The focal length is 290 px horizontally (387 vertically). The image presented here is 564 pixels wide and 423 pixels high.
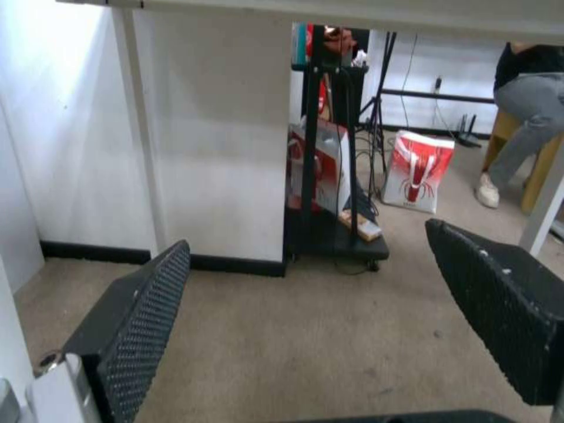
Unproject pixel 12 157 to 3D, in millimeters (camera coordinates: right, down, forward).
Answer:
(-865, -144, 884)

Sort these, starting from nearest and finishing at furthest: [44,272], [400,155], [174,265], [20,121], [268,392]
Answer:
[174,265] < [268,392] < [20,121] < [44,272] < [400,155]

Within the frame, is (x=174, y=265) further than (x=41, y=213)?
No

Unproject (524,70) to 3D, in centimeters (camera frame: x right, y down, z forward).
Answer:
(139.0, -64.0, 164.1)

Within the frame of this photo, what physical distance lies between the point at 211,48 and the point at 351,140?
526mm

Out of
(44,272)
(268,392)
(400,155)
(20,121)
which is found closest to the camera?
(268,392)

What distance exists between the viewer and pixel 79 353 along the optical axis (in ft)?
0.224

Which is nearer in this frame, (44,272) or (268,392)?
(268,392)

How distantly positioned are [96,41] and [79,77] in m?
0.104

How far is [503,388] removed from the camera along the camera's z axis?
2.551 ft

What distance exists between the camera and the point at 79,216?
100.4 cm

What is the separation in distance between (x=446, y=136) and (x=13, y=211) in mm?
3271

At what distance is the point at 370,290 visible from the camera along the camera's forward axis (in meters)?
1.044

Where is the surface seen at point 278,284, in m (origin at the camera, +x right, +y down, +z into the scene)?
(-0.021, 0.182, 1.035)

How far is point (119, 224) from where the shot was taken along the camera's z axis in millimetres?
1014

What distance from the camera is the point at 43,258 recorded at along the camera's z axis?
1.018 metres

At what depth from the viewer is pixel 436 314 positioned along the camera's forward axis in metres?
0.982

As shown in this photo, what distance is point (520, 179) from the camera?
81.61 inches

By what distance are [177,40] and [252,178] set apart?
1.228 feet

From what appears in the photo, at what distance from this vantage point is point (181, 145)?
906 mm

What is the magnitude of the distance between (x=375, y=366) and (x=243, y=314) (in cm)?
41.1

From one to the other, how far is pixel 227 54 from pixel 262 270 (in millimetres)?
561

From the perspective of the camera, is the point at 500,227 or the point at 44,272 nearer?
the point at 44,272
